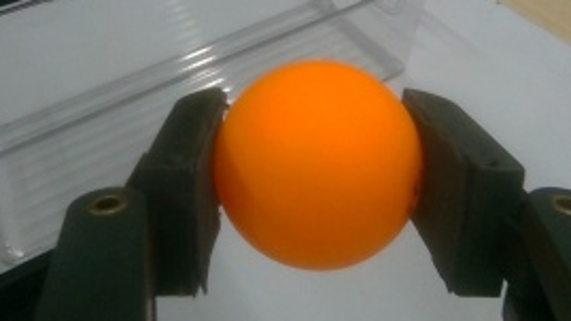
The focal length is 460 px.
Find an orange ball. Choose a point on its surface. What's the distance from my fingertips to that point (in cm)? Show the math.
Where the fingertips would meet: pixel (307, 120), depth ≈ 11.2 cm
Orange ball: pixel (317, 166), depth ≈ 7.3 cm
Forward = object depth − fingertip depth = 7.3 − 11.2 = -3.9 cm
Right of the fingertips ≈ -0.2 cm
Down from the fingertips ≈ 0.5 cm
Distance = √(forward² + right² + down²) = √((-3.9)² + (-0.2)² + 0.5²) = 3.9 cm
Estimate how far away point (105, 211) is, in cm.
6.5
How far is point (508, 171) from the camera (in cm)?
6.7
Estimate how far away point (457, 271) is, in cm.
7.2
